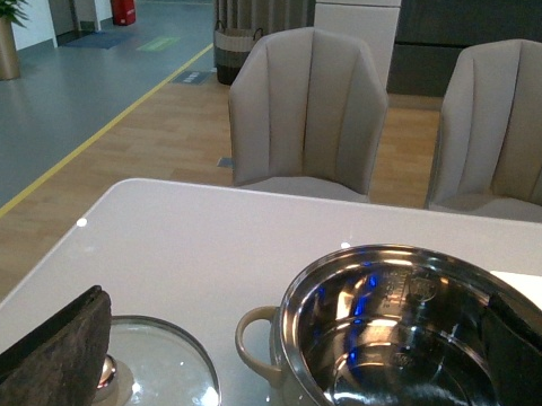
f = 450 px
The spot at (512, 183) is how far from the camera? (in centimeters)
About 144.1 centimeters.
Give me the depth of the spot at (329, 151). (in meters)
About 1.489 meters.
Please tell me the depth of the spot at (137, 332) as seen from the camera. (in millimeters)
About 542 millimeters.
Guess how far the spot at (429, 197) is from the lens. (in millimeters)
About 1432 millimeters.
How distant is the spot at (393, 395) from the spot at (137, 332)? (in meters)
About 0.302 meters.
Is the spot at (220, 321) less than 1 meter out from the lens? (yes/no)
Yes.
